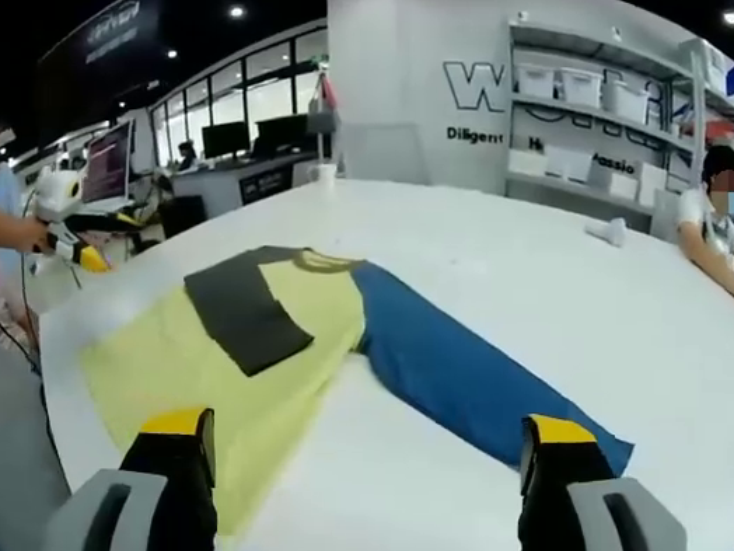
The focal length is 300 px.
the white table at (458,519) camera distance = 14.8 cm
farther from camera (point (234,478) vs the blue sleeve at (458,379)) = the blue sleeve at (458,379)
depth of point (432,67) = 212.6 cm
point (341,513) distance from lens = 15.8 cm
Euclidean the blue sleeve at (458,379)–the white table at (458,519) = 14.0 cm
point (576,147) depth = 184.7 cm
